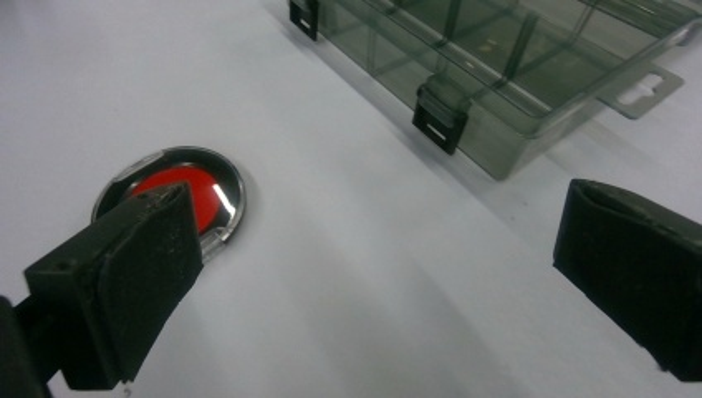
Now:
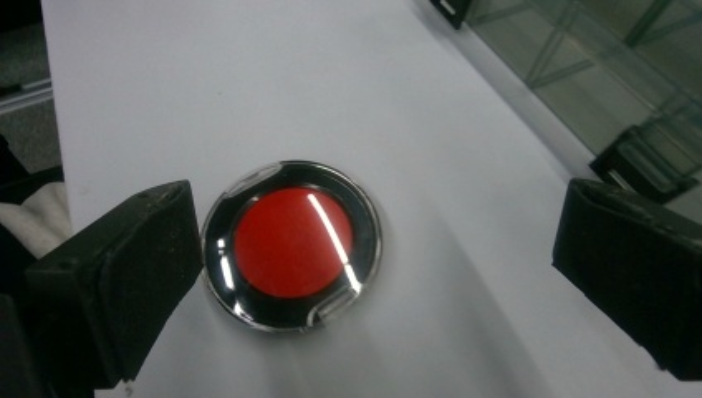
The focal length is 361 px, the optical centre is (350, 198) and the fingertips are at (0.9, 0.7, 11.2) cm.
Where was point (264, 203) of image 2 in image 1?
[149, 181]
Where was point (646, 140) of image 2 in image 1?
[431, 92]
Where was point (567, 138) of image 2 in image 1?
[401, 108]
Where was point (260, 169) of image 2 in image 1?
[145, 157]
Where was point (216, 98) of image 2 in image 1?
[111, 112]
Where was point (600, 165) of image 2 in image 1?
[417, 120]
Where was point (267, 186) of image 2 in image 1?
[151, 168]
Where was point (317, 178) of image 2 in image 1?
[194, 158]
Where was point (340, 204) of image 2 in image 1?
[213, 176]
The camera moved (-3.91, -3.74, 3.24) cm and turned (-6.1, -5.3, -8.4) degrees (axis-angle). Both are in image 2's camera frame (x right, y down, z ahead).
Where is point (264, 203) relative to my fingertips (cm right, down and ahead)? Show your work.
Match in image 1: (149, 181)
Lens distortion: small
Without the rotation = (149, 181) rotated by (6.1, 5.3, 8.4) degrees = (195, 118)
Parallax in y = 118 − 203 = -85 px
Pixels from centre = 118 − 198 = -80 px
Depth = (focal length × move down − pixels from centre × move ahead) / parallax = (361 × (-3.74) − (-80) × 3.24) / (-85) = (-1350.14 − (-259.2)) / (-85) = -1090.94 / (-85) = 12.8 cm
Right of the camera = (x − centre x) × depth / focal length = (264 − 350) × 12.8 / 361 = -3.0 cm
Down from the camera = (y − centre y) × depth / focal length = (203 − 198) × 12.8 / 361 = 0.2 cm
From the fingertips = (right, down, depth) − fingertips = (-3.0, 0.2, 12.8) − (0.9, 0.7, 11.2) = (-3.9, -0.5, 1.6) cm
Would the fingertips close on that exact spot? no
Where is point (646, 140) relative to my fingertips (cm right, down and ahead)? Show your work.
Match in image 1: (431, 92)
Lens distortion: small
Without the rotation = (431, 92) rotated by (6.1, 5.3, 8.4) degrees = (489, 62)
Parallax in x = 489 − 646 = -157 px
Pixels from centre = 489 − 350 = 139 px
Depth = (focal length × move right − pixels from centre × move ahead) / parallax = (361 × (-3.91) − 139 × 3.24) / (-157) = (-1411.51 − 450.36) / (-157) = -1861.87 / (-157) = 11.9 cm
Right of the camera = (x − centre x) × depth / focal length = (646 − 350) × 11.9 / 361 = 9.8 cm
Down from the camera = (y − centre y) × depth / focal length = (140 − 198) × 11.9 / 361 = -1.9 cm
From the fingertips = (right, down, depth) − fingertips = (9.8, -1.9, 11.9) − (0.9, 0.7, 11.2) = (8.9, -2.6, 0.7) cm
Would the fingertips close on that exact spot? no
